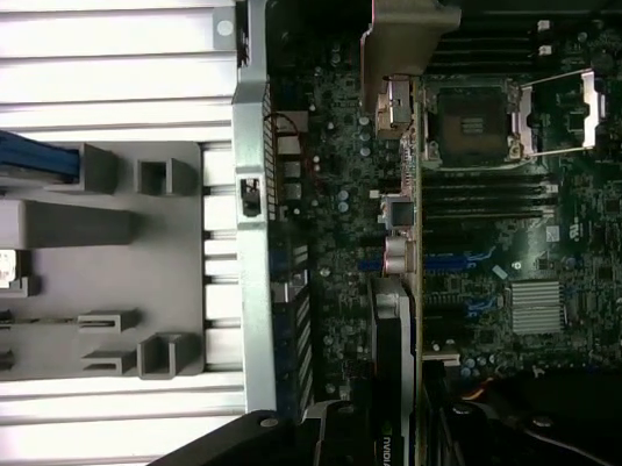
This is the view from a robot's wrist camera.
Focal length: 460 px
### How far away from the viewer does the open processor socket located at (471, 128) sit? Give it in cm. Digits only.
39

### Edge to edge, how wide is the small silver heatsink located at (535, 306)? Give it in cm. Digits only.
4

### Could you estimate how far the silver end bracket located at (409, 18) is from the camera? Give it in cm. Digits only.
12

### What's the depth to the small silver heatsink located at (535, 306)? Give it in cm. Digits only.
39

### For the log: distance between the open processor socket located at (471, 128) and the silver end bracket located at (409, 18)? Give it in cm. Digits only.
28

